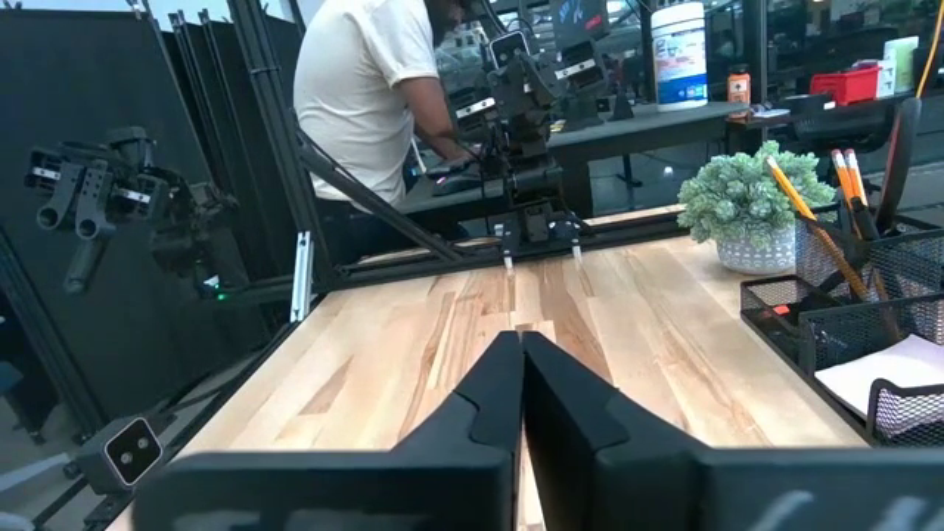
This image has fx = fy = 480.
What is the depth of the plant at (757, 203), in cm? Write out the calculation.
Real size ≈ 10.1 cm
Edges: (722, 156), (777, 231)
Apparent size = √((777 - 722)² + (231 - 156)²) = 93 px
Distance = focal length × real size / apparent size = 480 × 10.1 / 93 = 52.1 cm
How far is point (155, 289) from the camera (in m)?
2.11
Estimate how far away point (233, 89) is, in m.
2.51
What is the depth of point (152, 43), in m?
2.20
